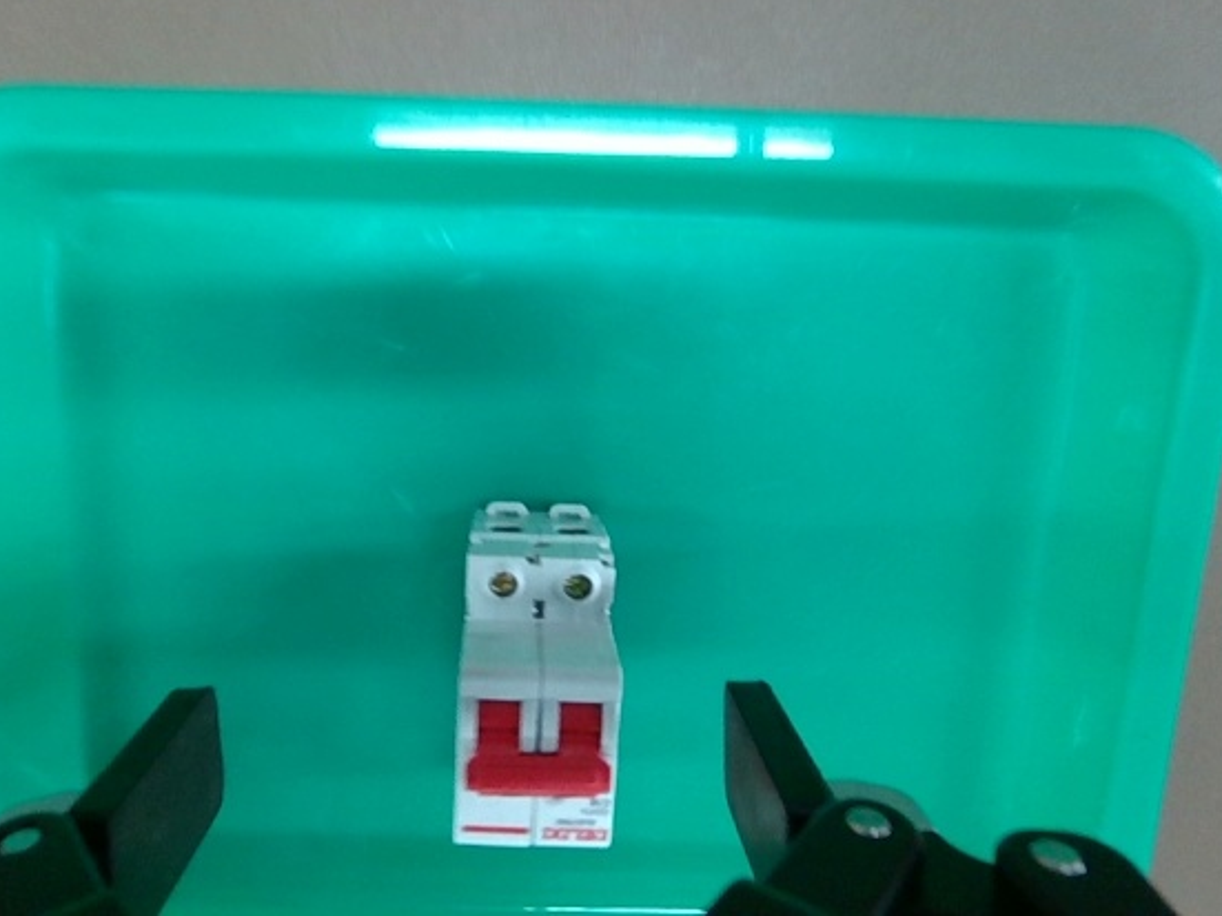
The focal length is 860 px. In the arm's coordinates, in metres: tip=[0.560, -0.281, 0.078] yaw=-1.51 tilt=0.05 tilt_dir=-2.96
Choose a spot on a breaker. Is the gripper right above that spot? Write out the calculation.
Breaker: at (542, 682)
Going straight down, the gripper lands at: (480, 611)
Offset right in the picture: about 0.014 m
Offset up in the picture: about -0.008 m
Picture right, in the arm's axes = (cos(yaw), sin(yaw)) = (cos(-1.51), sin(-1.51)) = (0.061, -0.998)
Picture up, in the arm's axes = (-sin(yaw), cos(yaw)) = (0.998, 0.061)
Move = offset right * picture right + offset up * picture up = 0.014 * (0.061, -0.998) + (-0.008) * (0.998, 0.061) = (-0.007, -0.014) m
Target = tip + move = (0.560, -0.281) + (-0.007, -0.014) = (0.553, -0.295) m
Distance to move = sqrt((-0.007)^2 + (-0.014)^2) = 0.016 m
Lined up (within 0.02 m)? 0.016 < 0.02, so yes
